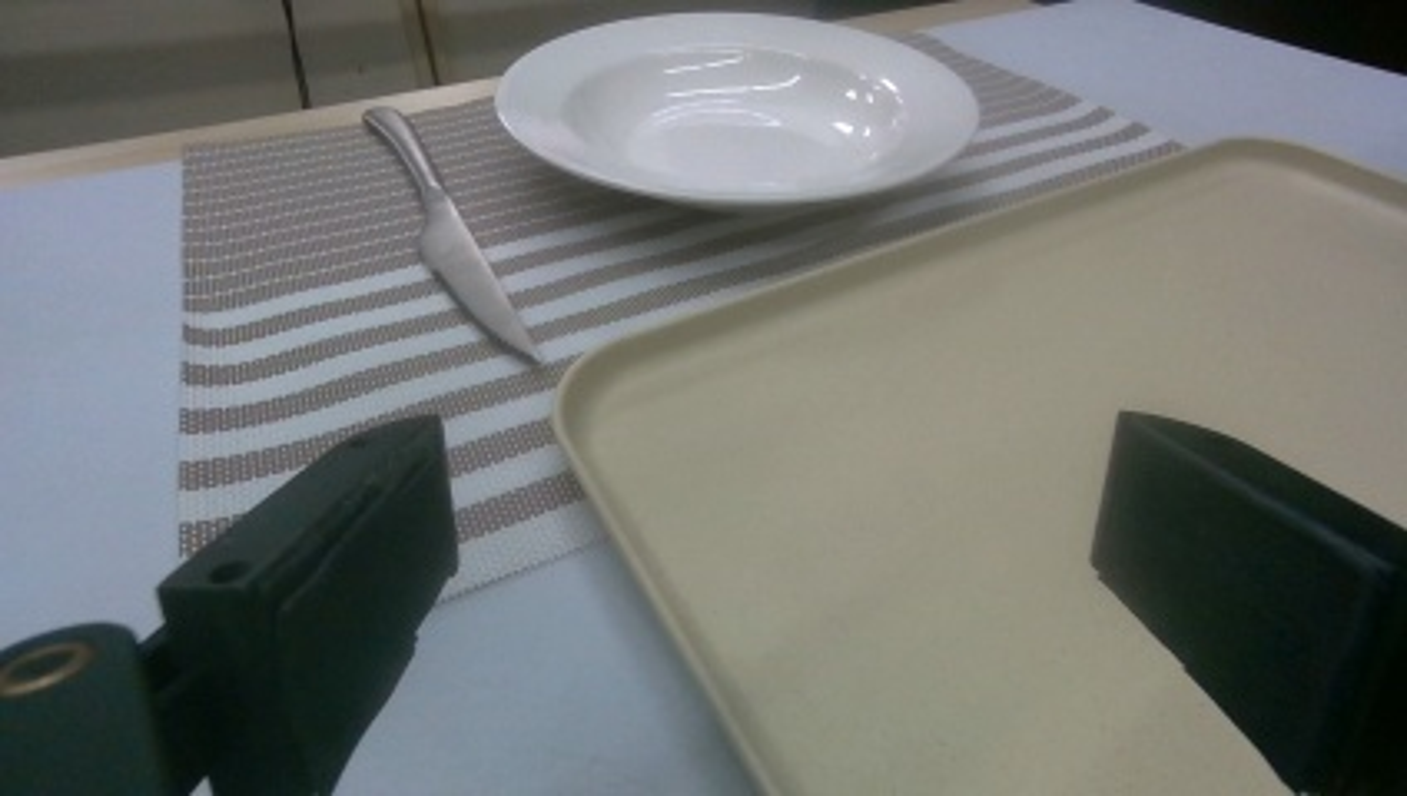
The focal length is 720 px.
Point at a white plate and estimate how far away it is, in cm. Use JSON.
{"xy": [701, 107], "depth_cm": 36.9}
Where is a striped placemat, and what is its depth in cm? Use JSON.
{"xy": [333, 346], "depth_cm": 23.6}
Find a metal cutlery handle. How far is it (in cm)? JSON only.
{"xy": [383, 121], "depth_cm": 35.4}
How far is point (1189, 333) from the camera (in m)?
0.25
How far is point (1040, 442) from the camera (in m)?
0.21
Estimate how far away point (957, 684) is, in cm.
16.0
